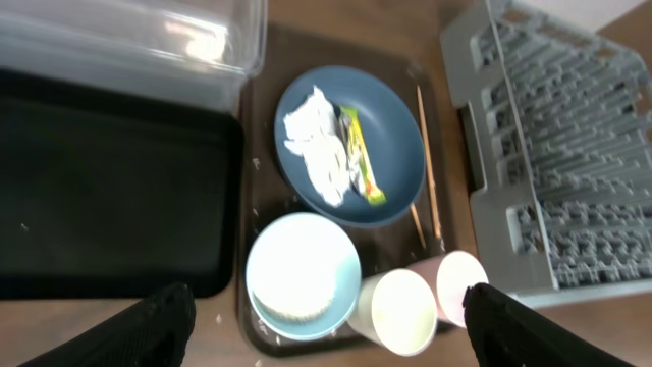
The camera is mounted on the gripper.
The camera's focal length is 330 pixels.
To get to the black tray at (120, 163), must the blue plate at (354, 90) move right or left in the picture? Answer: Left
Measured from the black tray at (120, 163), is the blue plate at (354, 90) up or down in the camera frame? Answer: Up
